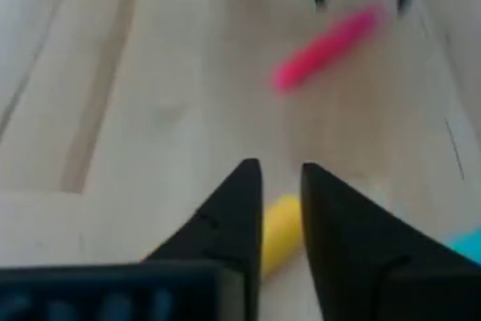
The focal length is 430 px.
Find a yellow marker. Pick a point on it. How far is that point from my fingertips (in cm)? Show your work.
Where the fingertips would meet: pixel (287, 180), depth ≈ 11.0 cm
Yellow marker: pixel (279, 233), depth ≈ 15.0 cm
Ahead = object depth − fingertip depth = 15.0 − 11.0 = 4.0 cm
Right of the fingertips ≈ 0.1 cm
Down from the fingertips ≈ 2.6 cm
Distance = √(ahead² + right² + down²) = √(4.0² + 0.1² + 2.6²) = 4.8 cm
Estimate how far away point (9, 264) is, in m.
0.153
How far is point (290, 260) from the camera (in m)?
0.158
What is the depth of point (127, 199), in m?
0.171
